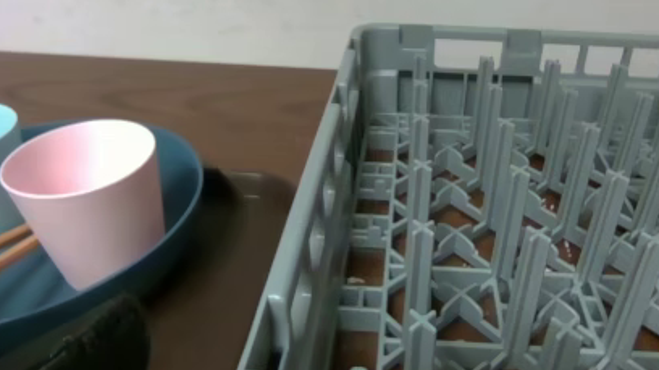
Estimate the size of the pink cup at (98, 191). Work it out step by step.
Physical span ≈ 8.9 cm
Opposite edges: (57, 129), (141, 255)
Apparent span = √((141 − 57)² + (255 − 129)²) = 151 px
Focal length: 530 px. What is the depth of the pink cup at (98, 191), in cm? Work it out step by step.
Depth = focal length × physical span / apparent span = 530 × 8.9 / 151 = 31.2 cm
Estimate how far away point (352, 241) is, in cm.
35.6
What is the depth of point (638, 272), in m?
0.249
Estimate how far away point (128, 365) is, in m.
0.095
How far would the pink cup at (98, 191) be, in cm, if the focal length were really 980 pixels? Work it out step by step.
Depth = focal length × physical span / apparent span = 980 × 8.9 / 151 = 57.8 cm
